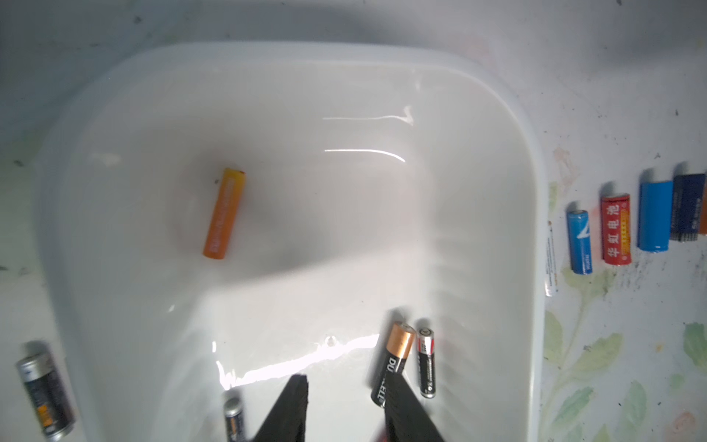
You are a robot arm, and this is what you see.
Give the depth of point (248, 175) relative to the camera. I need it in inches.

about 5.0 inches

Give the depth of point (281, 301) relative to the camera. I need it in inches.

about 5.5 inches

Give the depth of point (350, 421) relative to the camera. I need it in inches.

about 6.2 inches

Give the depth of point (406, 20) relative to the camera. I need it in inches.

about 5.3 inches

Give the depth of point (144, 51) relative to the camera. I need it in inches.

about 4.5 inches

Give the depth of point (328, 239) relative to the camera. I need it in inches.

about 5.6 inches

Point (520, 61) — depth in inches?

about 6.0 inches

